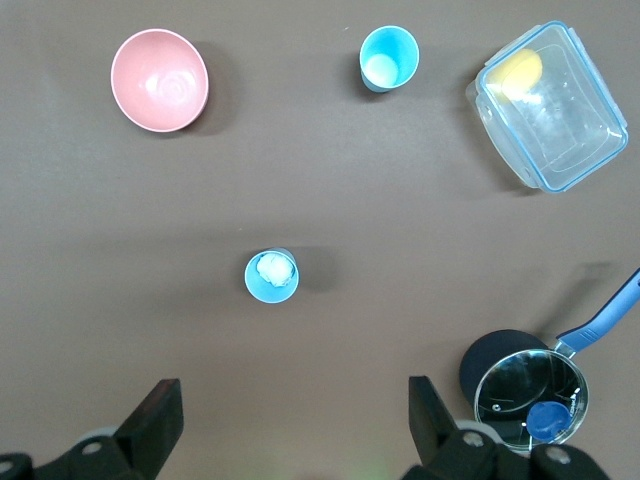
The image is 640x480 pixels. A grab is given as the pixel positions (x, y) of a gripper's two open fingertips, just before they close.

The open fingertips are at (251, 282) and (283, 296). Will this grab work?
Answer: No

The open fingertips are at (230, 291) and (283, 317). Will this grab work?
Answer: No

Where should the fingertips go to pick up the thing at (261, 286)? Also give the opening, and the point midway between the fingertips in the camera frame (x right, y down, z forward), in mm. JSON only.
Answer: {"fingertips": [[250, 255], [300, 281]], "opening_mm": 90, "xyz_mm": [-75, 43, 621]}

